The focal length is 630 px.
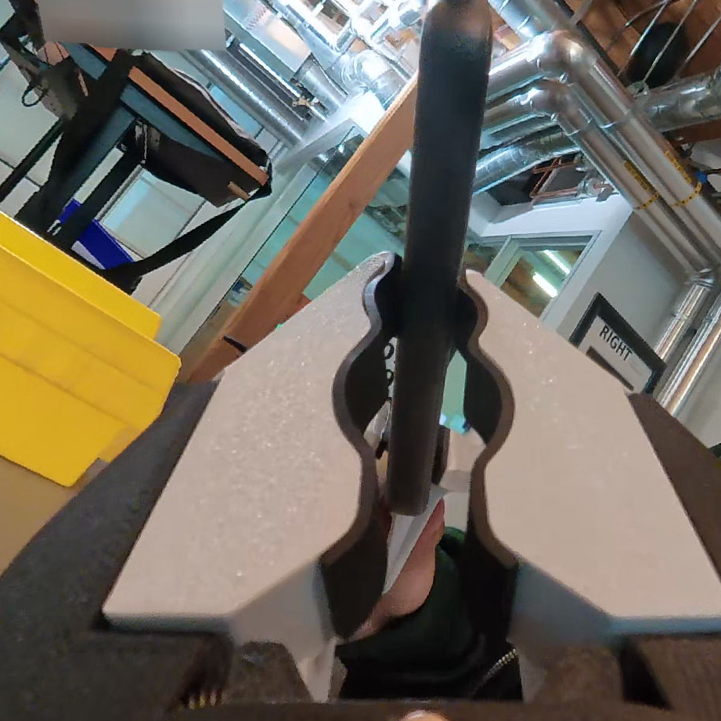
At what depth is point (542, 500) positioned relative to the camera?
2.98 inches

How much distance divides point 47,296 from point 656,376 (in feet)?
3.089

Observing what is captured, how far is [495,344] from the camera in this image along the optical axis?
103mm

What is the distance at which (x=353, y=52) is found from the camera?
4.508 metres

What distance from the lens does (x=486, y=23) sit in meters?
0.099

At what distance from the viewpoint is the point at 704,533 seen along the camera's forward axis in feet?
0.228

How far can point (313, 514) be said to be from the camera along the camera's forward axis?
0.252 feet

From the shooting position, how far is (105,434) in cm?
40.7

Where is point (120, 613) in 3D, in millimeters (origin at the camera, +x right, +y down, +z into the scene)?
(-24, 25, 69)

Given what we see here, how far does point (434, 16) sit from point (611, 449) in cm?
7.4

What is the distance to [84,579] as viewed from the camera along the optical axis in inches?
2.87

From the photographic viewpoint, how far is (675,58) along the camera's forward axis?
300.8cm

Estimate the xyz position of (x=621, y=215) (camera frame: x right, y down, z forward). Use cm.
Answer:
(147.4, -81.0, 331.0)

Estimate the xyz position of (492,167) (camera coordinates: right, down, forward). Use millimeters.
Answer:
(879, -1261, 3943)

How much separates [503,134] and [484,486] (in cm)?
377.4
